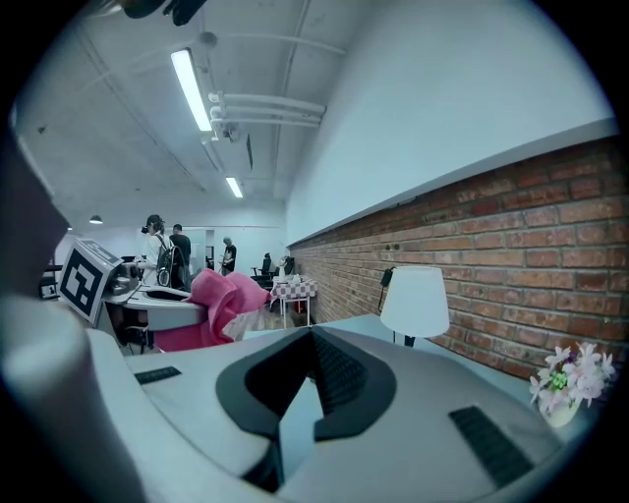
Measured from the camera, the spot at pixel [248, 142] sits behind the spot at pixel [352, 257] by 0.62 meters.
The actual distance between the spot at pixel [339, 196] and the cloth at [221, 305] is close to 1.10 meters.
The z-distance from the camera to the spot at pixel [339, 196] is 1.10 meters.
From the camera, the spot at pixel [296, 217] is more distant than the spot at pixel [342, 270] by 1.49 meters.
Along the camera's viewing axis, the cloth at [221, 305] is 0.15 meters out.
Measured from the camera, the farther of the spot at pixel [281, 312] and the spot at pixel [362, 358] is the spot at pixel [281, 312].
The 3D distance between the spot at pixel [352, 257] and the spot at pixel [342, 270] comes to 0.21 meters.
